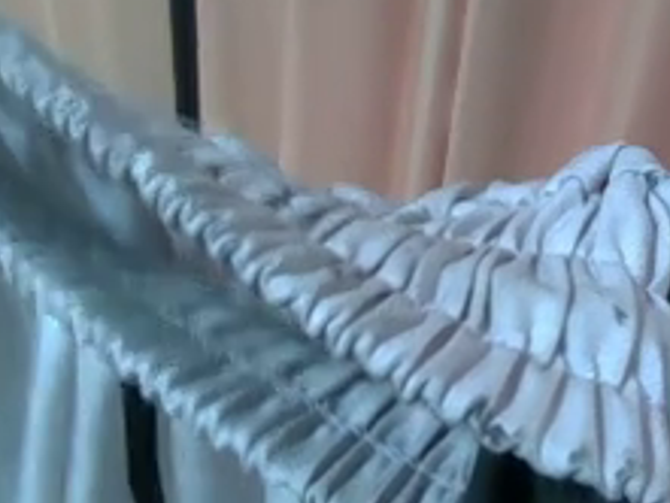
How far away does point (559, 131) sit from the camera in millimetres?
986

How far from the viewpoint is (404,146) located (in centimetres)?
114.5

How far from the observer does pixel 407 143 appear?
3.734 ft

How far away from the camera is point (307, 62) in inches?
45.69

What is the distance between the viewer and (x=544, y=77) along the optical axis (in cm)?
96.3

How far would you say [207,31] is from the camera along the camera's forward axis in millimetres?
1223

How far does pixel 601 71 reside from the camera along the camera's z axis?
919 mm
